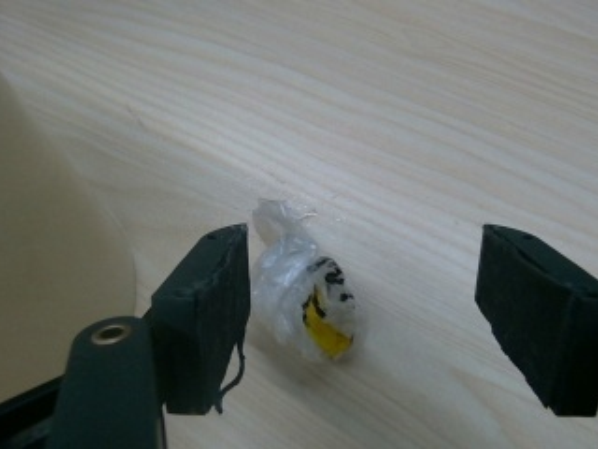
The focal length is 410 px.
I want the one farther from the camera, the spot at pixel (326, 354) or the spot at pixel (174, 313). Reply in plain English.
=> Of the spot at pixel (326, 354) and the spot at pixel (174, 313), the more remote from the camera is the spot at pixel (326, 354).
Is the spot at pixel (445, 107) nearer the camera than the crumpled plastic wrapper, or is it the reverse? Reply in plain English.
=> Comparing the spot at pixel (445, 107) and the crumpled plastic wrapper, the smaller distance from the camera belongs to the crumpled plastic wrapper.
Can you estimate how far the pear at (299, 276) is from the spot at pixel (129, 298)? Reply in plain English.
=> I can't tell, because I don't see any pear.
